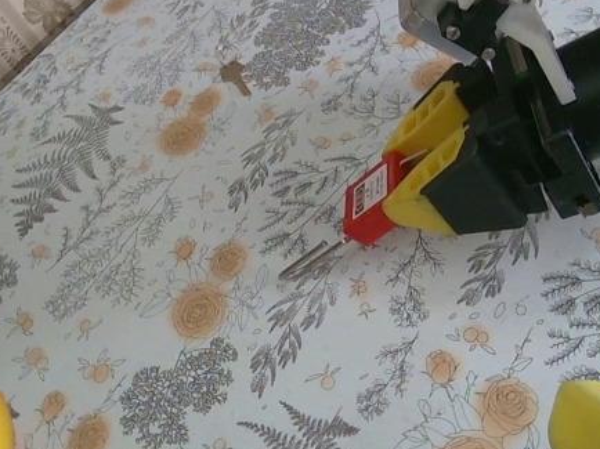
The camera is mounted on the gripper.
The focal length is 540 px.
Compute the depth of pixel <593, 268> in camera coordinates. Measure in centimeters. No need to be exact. 32
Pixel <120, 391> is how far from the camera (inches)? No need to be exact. 14
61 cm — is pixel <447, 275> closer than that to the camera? Yes
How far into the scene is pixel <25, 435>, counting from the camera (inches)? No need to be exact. 14
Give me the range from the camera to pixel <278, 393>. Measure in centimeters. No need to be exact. 32
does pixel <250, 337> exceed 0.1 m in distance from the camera Yes
